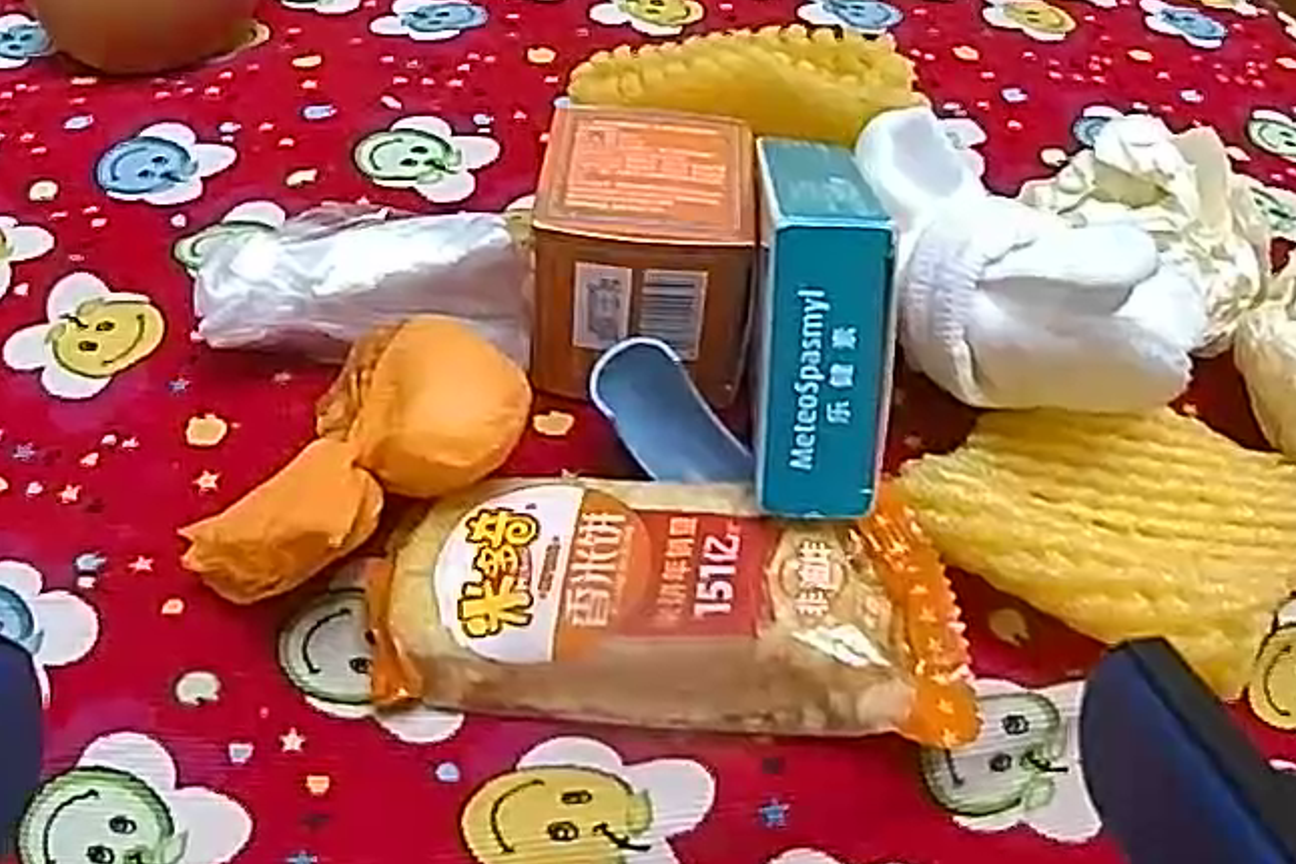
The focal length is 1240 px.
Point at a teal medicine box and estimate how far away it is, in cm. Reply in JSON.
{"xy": [825, 327], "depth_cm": 18.7}
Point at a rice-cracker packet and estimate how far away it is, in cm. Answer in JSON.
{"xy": [657, 606], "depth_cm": 19.1}
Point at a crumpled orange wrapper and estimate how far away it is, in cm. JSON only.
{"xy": [364, 458], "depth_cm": 21.3}
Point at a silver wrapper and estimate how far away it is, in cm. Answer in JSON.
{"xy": [358, 277], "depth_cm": 25.4}
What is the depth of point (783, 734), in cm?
18.9
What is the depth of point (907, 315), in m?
0.231
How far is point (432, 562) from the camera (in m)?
0.205
